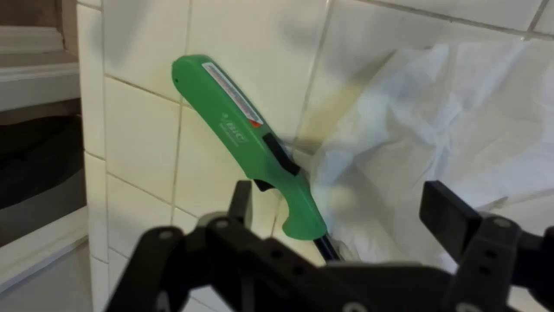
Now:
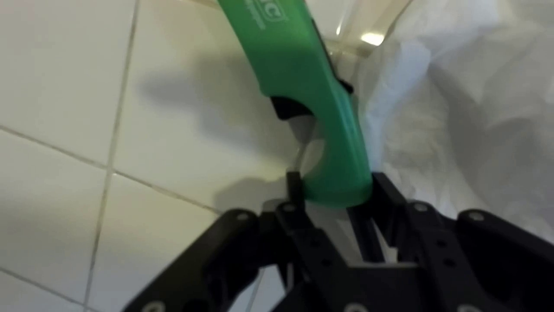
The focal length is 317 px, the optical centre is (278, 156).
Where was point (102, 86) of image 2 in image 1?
[165, 157]
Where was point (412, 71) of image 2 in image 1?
[334, 167]
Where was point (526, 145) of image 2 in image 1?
[409, 217]
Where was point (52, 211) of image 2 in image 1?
[144, 226]
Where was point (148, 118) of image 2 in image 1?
[192, 178]
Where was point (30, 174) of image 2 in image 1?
[131, 204]
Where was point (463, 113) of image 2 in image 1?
[373, 191]
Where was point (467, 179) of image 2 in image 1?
[379, 233]
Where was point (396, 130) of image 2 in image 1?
[332, 198]
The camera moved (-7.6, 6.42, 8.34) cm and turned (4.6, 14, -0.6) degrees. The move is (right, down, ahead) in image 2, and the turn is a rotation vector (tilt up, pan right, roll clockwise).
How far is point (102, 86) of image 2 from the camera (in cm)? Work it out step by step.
In image 1: (165, 157)
Lens distortion: small
With the camera's turn undone = (165, 157) rotated by (-4.6, -14, 0.6) degrees = (66, 183)
Parallax in y = 183 - 86 = 97 px
Pixels from centre = 183 - 156 = 27 px
Depth = (focal length · move down - pixels from centre · move ahead) / parallax = (317 · 6.42 - 27 · 8.34) / 97 = (2035.14 - 225.18) / 97 = 1809.96 / 97 = 18.7 cm
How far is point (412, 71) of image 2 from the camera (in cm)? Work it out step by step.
In image 1: (334, 167)
Lens distortion: small
With the camera's turn undone = (334, 167) rotated by (-4.6, -14, 0.6) degrees = (256, 193)
Parallax in x = 256 - 412 = -156 px
Pixels from centre = 256 - 278 = -22 px
Depth = (focal length · move right - pixels from centre · move ahead) / parallax = (317 · (-7.6) - (-22) · 8.34) / (-156) = (-2409.2 - (-183.48)) / (-156) = -2225.72 / (-156) = 14.3 cm
